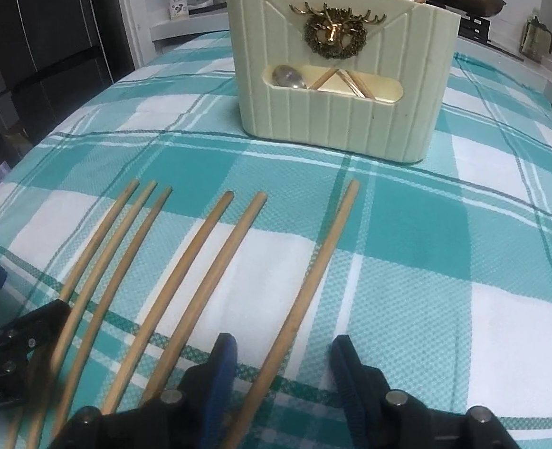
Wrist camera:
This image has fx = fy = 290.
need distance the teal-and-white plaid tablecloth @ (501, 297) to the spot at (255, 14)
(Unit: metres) ~0.230 m
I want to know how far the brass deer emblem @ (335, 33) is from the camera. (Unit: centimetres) ~14.9 cm
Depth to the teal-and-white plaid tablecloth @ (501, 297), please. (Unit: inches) ~5.0 in
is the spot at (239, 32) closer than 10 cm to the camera No
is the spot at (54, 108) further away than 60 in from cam No
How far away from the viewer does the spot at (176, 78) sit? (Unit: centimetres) ~38.0 cm
